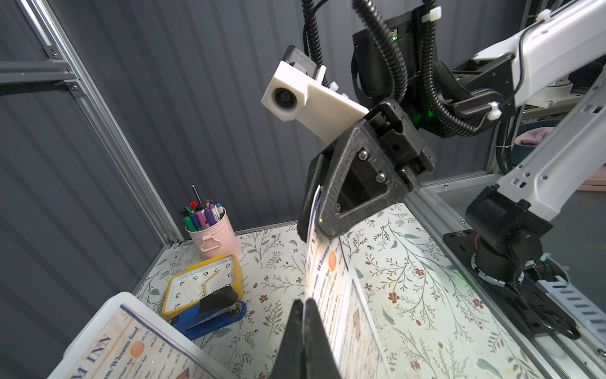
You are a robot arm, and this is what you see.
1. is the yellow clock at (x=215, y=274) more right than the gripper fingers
nope
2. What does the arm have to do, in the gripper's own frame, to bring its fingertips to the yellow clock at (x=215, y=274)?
left by 19.0 centimeters, then down by 27.6 centimeters, then forward by 27.2 centimeters
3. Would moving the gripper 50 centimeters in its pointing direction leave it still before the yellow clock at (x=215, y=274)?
nope
